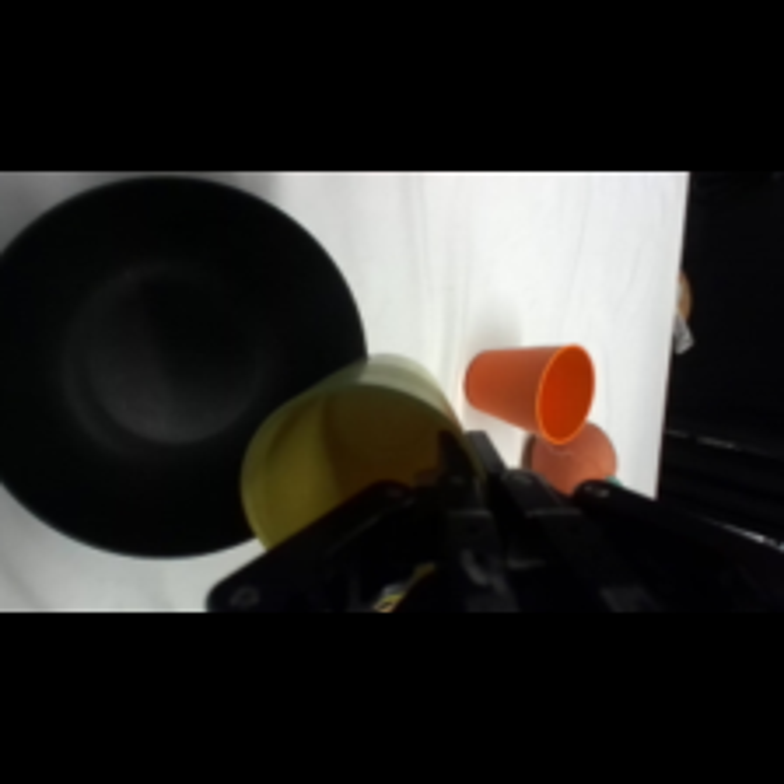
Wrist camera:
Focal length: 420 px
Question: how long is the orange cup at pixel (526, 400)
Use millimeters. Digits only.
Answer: 117

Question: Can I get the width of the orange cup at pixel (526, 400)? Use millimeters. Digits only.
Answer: 64

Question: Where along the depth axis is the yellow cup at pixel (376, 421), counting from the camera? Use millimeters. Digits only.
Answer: 205

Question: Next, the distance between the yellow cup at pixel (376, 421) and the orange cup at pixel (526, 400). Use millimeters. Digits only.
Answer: 178

